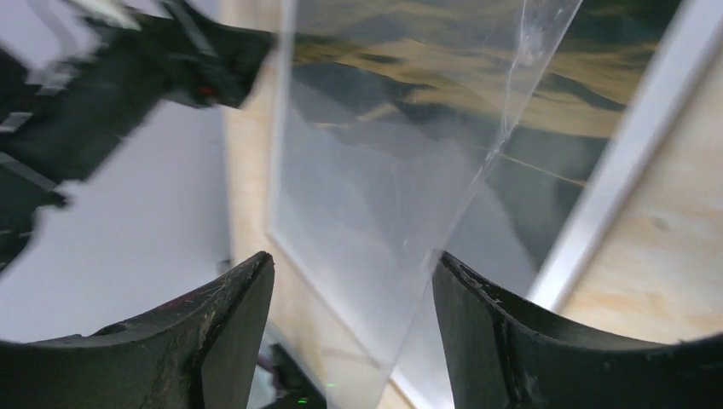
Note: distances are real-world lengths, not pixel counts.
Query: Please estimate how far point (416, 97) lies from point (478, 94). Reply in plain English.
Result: 2 inches
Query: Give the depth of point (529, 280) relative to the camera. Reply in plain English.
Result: Around 7 inches.
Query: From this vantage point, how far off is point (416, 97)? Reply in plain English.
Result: Somewhere near 9 inches.
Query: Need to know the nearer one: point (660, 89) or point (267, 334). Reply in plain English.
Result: Point (660, 89).
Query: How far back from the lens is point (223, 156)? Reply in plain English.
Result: Approximately 23 inches.
